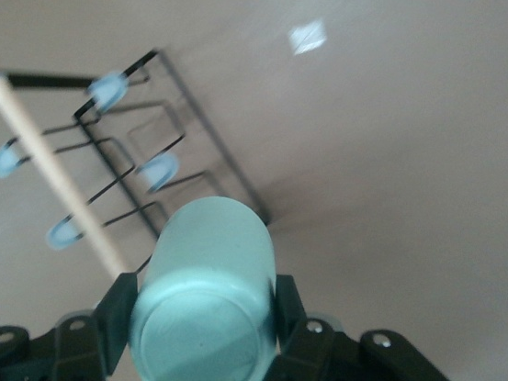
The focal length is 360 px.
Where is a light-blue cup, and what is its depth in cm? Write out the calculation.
Location: (204, 319)
Edge pixels: (141, 288), (274, 288)
Size in the image = 274 − 141 = 133 px
Physical size ≈ 5.3 cm
Depth = focal length × physical size / size in the image = 360 × 5.3 / 133 = 14.3 cm
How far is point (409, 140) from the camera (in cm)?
35.3
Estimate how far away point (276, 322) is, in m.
0.136
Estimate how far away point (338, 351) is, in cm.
10.8
